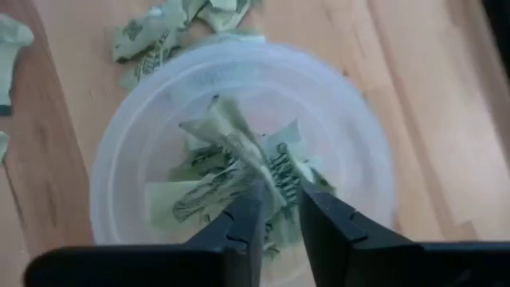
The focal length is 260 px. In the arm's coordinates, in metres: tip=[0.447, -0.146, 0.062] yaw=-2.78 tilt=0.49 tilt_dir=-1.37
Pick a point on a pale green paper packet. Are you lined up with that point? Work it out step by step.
Pale green paper packet: pixel (17, 36)
Where the gripper would land: (266, 183)
Offset right in the image ≈ -0.157 m
Offset up in the image ≈ 0.089 m
Image right, in the arm's axes = (cos(yaw), sin(yaw)) = (cos(-2.78), sin(-2.78)) = (-0.935, -0.354)
Image up, in the arm's axes = (-sin(yaw), cos(yaw)) = (0.354, -0.935)
Move = offset right * image right + offset up * image up = -0.157 * (-0.935, -0.354) + 0.089 * (0.354, -0.935) = (0.178, -0.028) m
New position = tip + move = (0.447, -0.146) + (0.178, -0.028) = (0.625, -0.174) m
Length of the move = sqrt(0.178^2 + (-0.028)^2) = 0.180 m
Lined up (within 0.02 m)? 0.180 >= 0.02, so no
